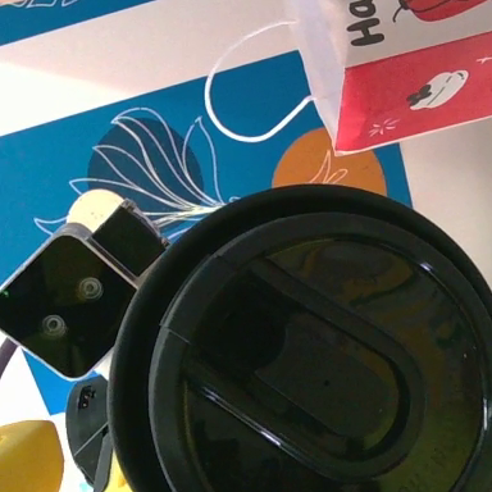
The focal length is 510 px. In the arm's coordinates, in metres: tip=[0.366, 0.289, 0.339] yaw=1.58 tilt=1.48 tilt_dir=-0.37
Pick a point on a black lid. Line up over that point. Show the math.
Black lid: at (320, 378)
Spot straight below the gripper: (286, 444)
Offset right in the picture ≈ -0.011 m (measured parallel to the ground, though from here the point appears right of the landing spot)
Offset up in the picture ≈ 0.002 m
Picture right, in the arm's axes = (cos(yaw), sin(yaw)) = (cos(1.58), sin(1.58)) = (-0.009, 1.000)
Picture up, in the arm's axes = (-sin(yaw), cos(yaw)) = (-1.000, -0.009)
Move = offset right × picture right + offset up × picture up = -0.011 × (-0.009, 1.000) + 0.002 × (-1.000, -0.009) = (-0.002, -0.011) m
New position = tip + move = (0.366, 0.289) + (-0.002, -0.011) = (0.364, 0.278) m
Distance to move = √((-0.002)² + (-0.011)²) = 0.011 m
Already lined up (within 0.02 m)? 0.011 < 0.02, so yes
